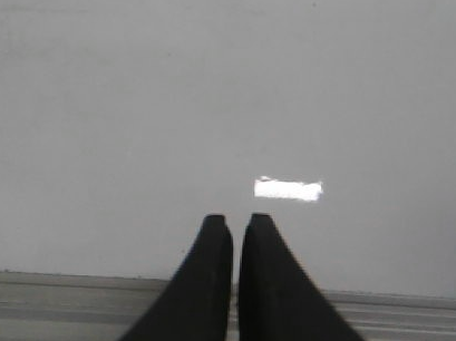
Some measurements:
fingertip-to-pale grey ledge lateral offset (inches; use signs: + is left): 2
Tool tip up/down in camera frame to the pale grey ledge: down
